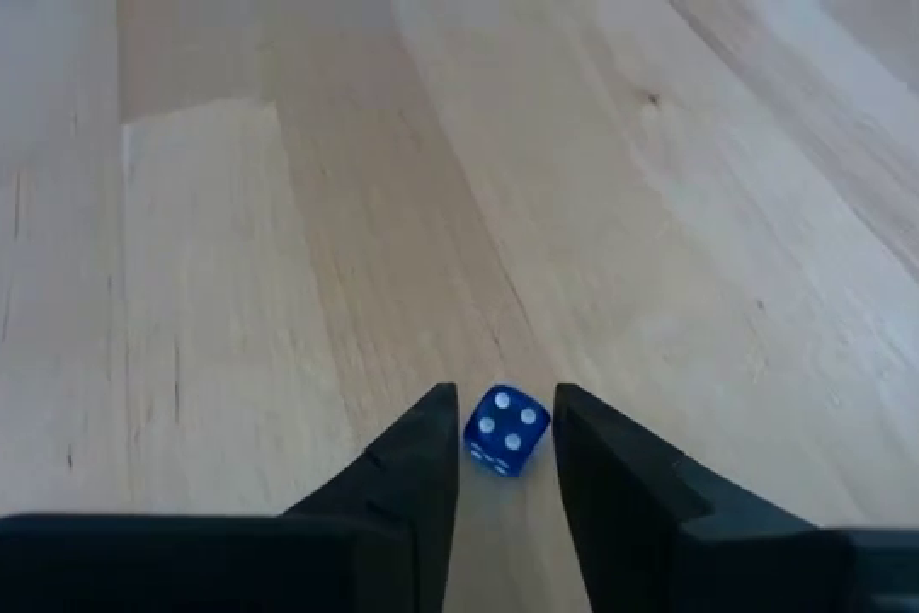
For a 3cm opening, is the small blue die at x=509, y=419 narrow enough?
Yes
